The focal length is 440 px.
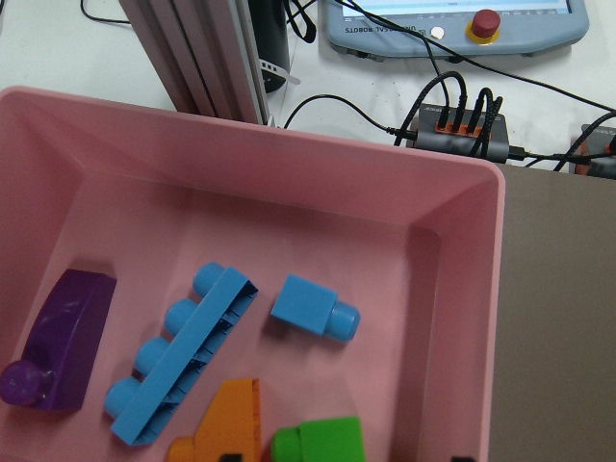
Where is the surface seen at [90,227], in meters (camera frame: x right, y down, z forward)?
(-0.178, -0.002, 0.363)

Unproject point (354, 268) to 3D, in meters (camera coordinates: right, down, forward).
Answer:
(0.035, 0.030, 0.345)

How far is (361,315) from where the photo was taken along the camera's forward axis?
1.092 feet

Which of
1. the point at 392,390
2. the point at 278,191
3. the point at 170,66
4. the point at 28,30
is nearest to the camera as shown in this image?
the point at 170,66

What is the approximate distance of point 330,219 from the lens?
359mm

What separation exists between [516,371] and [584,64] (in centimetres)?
40.8

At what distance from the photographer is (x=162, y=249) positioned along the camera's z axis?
0.355 meters

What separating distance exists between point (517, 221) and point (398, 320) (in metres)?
0.126

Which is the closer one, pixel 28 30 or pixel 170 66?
pixel 170 66

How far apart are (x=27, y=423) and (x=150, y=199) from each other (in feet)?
0.610

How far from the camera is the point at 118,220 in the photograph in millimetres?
364

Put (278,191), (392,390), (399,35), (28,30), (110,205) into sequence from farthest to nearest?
1. (28,30)
2. (399,35)
3. (110,205)
4. (278,191)
5. (392,390)

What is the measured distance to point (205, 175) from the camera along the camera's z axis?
34.7cm

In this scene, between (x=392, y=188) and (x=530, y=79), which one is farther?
(x=530, y=79)

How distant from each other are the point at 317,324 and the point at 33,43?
53.9cm

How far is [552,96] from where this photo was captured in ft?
1.696

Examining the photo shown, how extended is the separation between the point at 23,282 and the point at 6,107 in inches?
5.04

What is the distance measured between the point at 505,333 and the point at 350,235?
0.136 meters

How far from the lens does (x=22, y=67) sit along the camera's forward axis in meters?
0.554

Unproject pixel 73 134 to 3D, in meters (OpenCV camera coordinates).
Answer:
(-0.173, -0.070, 0.326)

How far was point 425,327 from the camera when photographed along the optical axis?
329mm

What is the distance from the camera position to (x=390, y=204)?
0.329 metres

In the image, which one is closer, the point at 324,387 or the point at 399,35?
the point at 324,387
